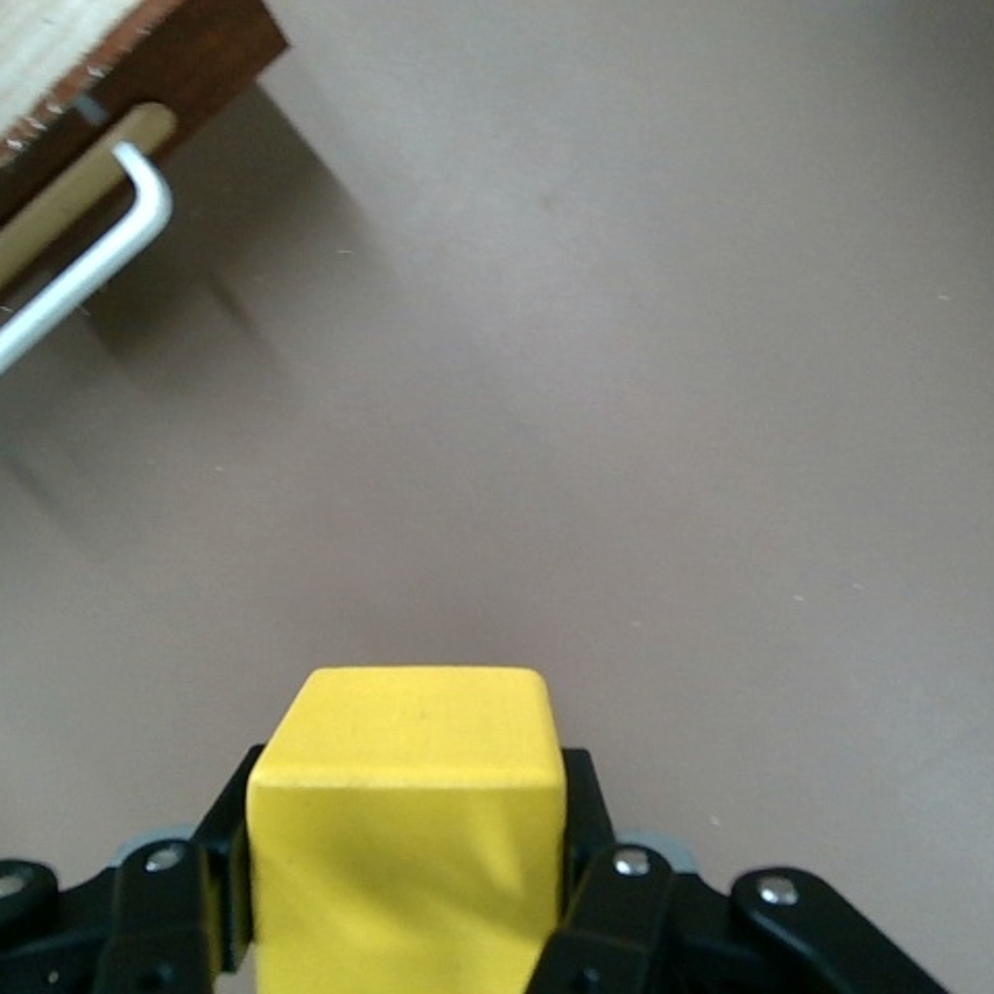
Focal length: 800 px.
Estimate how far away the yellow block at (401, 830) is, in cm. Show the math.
Real span ≈ 4.5 cm
Endpoints: (249, 830), (562, 830)
Span in the image = 562 − 249 = 313 px
Distance = focal length × real span / span in the image = 800 × 4.5 / 313 = 11.5 cm
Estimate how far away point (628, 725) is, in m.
0.484
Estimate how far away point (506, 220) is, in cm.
46.8
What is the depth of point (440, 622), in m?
0.487
